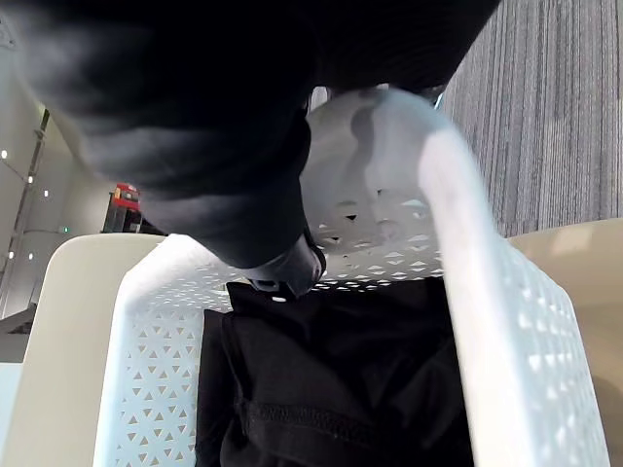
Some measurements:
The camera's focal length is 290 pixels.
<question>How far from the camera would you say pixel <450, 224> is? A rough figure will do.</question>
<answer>The camera is 3 inches from pixel <450, 224>.</answer>
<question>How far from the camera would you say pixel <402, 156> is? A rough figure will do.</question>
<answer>The camera is 3 inches from pixel <402, 156>.</answer>
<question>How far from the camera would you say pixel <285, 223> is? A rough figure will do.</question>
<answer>The camera is 3 inches from pixel <285, 223>.</answer>
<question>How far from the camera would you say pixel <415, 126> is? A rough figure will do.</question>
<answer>The camera is 3 inches from pixel <415, 126>.</answer>
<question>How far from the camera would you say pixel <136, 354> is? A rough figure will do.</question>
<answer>The camera is 8 inches from pixel <136, 354>.</answer>
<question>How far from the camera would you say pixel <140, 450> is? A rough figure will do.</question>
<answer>The camera is 8 inches from pixel <140, 450>.</answer>
